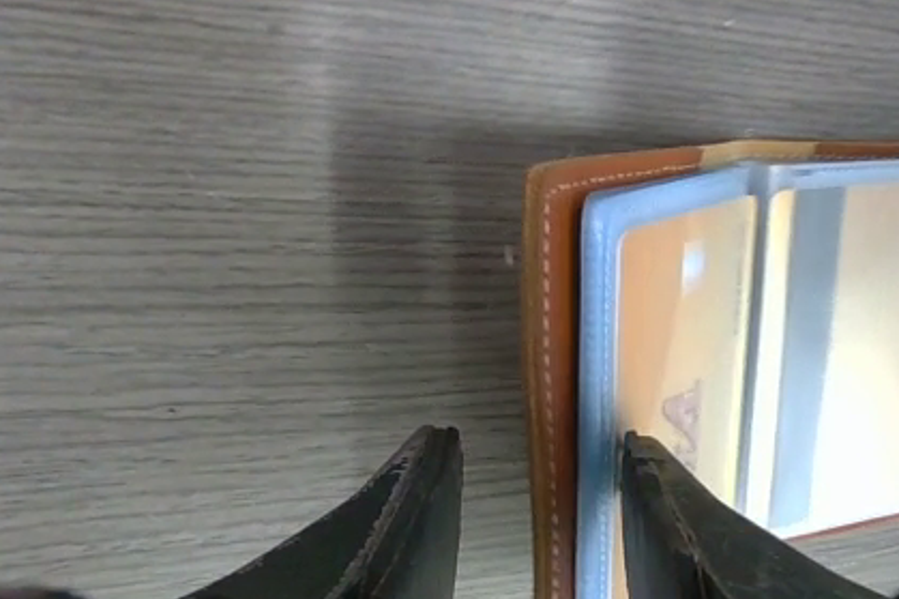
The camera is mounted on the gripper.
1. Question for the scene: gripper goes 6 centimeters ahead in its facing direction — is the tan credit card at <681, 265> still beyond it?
No
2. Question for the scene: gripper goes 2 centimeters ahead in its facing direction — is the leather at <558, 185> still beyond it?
Yes
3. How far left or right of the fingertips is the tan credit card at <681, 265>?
Right: 2.7 centimeters
